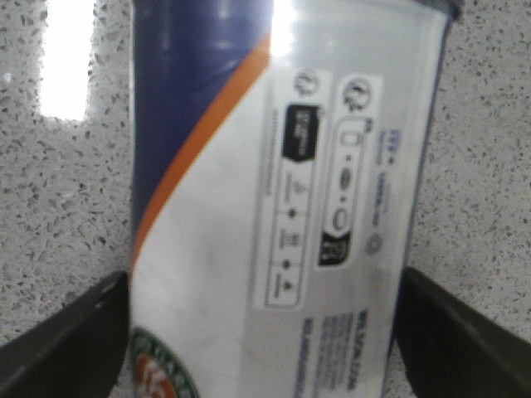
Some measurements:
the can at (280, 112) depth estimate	77 mm
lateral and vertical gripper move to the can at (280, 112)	1 mm right; 57 mm up
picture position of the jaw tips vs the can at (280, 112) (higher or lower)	lower
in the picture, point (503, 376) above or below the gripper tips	below
